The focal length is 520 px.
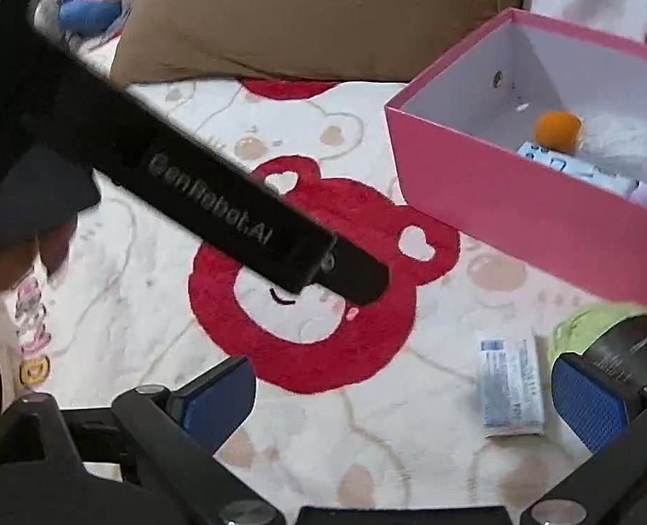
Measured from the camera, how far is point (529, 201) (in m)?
0.34

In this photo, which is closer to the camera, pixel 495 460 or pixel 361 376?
pixel 495 460

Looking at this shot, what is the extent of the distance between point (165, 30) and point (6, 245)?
65.5 cm

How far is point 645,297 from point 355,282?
0.854 feet

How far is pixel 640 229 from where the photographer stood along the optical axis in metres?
0.29

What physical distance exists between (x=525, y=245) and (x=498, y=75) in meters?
0.21

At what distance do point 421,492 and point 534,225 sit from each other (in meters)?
0.20

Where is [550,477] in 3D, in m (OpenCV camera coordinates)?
(0.135, 0.134, 0.283)

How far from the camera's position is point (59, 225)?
14.1 cm

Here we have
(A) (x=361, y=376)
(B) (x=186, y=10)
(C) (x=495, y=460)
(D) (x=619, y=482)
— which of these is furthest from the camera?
(B) (x=186, y=10)

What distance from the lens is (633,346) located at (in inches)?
10.24

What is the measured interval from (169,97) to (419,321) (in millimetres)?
505

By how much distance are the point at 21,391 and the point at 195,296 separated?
18.5 centimetres

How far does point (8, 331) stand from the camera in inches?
17.89

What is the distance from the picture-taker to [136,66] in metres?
0.72

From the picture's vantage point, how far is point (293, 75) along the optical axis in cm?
62.7

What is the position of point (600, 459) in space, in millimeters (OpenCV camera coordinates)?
(38, 29, 64)

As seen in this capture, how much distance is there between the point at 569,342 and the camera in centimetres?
29.5

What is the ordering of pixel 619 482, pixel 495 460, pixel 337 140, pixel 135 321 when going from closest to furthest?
pixel 619 482
pixel 495 460
pixel 135 321
pixel 337 140

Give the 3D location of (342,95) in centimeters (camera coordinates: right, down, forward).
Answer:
(1.9, -19.4, 59.0)

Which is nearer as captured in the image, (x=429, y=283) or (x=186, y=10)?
(x=429, y=283)

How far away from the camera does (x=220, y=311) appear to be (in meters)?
0.43

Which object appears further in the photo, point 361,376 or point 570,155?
point 570,155
